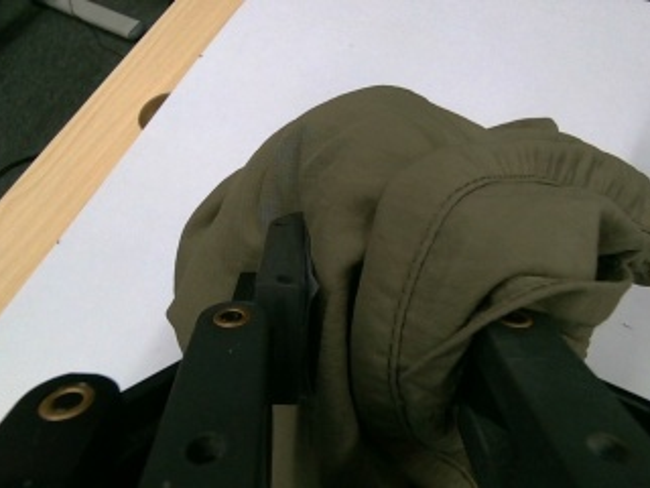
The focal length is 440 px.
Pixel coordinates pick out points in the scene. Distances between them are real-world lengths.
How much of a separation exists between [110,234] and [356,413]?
29.5 cm

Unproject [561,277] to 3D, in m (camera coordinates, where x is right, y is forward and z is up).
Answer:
(0.040, 0.076, -0.006)

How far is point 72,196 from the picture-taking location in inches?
14.58

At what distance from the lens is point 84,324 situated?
30.0 cm

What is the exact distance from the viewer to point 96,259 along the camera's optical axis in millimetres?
320

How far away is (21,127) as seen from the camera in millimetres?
1249

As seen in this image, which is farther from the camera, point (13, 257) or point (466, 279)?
point (13, 257)

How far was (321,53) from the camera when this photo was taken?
0.38m

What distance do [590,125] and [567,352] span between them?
1.053 feet

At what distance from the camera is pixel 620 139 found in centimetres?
32.0

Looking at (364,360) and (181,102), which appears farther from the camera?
(181,102)

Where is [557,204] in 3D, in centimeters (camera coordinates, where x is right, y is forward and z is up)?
(4.2, 8.1, 0.7)

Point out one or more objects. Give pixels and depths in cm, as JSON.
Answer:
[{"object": "garment", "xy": [453, 204], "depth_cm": 8.0}]

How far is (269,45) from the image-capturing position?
39.0 cm

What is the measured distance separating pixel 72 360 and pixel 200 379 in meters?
0.28

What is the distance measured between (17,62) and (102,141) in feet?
4.35

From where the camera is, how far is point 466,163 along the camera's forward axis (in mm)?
84

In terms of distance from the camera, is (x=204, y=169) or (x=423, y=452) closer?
(x=423, y=452)
